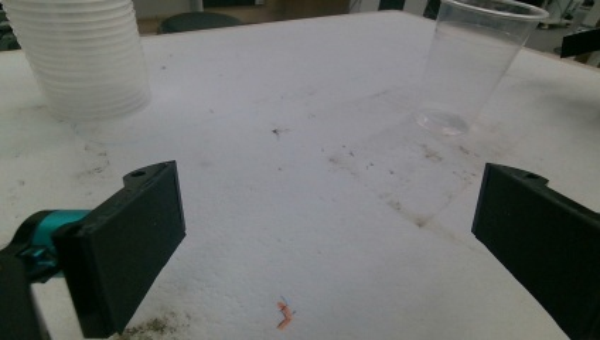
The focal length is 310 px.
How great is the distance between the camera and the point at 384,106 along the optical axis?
0.283 m

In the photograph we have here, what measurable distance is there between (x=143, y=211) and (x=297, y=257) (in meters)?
0.090

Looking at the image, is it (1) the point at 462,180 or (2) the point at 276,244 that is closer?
(2) the point at 276,244

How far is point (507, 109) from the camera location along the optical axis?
30.8cm

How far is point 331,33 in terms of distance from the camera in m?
0.457

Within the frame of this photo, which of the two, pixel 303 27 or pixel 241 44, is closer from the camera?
pixel 241 44

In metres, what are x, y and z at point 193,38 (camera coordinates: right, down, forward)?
(-0.131, -0.160, 0.373)

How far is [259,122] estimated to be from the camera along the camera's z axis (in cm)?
23.9

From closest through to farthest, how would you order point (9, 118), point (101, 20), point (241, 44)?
point (101, 20)
point (9, 118)
point (241, 44)

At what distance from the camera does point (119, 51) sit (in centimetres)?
20.7

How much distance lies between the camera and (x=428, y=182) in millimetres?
203

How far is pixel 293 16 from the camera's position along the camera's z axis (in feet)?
8.383

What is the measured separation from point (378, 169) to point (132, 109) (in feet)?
0.617

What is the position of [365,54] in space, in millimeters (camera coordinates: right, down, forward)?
(84, -149, 395)

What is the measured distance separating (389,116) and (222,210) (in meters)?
0.172

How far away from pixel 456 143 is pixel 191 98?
221 mm

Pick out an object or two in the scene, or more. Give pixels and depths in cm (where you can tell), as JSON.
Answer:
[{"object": "small orange fleck", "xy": [286, 315], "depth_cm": 12.6}, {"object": "single clear cup", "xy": [476, 64]}]

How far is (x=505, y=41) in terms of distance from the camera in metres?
0.205
